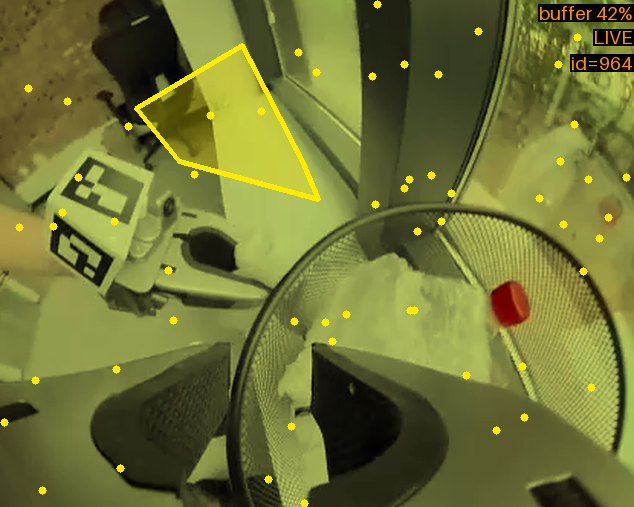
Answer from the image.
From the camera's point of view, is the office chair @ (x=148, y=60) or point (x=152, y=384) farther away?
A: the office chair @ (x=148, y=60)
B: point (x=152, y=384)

A

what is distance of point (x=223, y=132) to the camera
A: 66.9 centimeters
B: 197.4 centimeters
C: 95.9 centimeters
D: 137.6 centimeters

A

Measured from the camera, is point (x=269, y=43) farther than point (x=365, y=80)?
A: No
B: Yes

B

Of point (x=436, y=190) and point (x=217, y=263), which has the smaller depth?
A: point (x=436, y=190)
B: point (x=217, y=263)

B

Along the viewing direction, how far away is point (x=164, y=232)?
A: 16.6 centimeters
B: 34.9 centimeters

A

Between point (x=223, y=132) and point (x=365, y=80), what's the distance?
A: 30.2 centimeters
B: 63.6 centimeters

B

